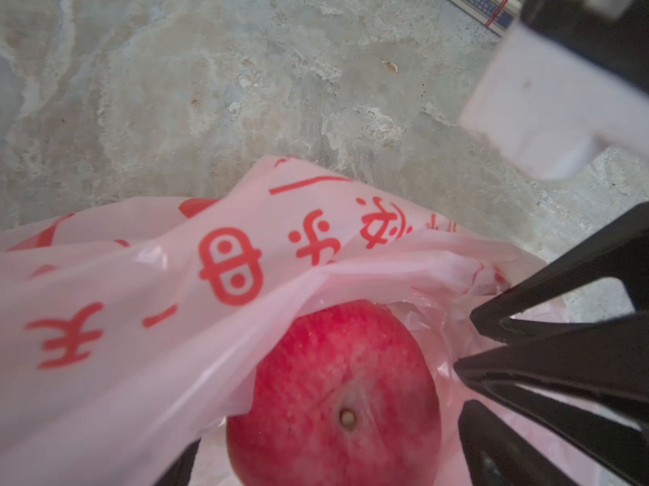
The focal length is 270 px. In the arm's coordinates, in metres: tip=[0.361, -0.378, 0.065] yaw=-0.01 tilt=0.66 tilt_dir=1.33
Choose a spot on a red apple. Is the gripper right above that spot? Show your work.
Red apple: pixel (341, 343)
Where the gripper would land: (333, 407)
Offset right in the picture ≈ 0.002 m
Offset up in the picture ≈ 0.021 m
Picture right, in the arm's axes = (cos(yaw), sin(yaw)) = (cos(-0.01), sin(-0.01)) = (1.000, -0.010)
Picture up, in the arm's axes = (-sin(yaw), cos(yaw)) = (0.010, 1.000)
Move = offset right × picture right + offset up × picture up = 0.002 × (1.000, -0.010) + 0.021 × (0.010, 1.000) = (0.002, 0.021) m
Goal = tip + move = (0.361, -0.378) + (0.002, 0.021) = (0.363, -0.357) m
Distance to move = √(0.002² + 0.021²) = 0.021 m
Lined up (within 0.02 m)? 0.021 ≥ 0.02, so no
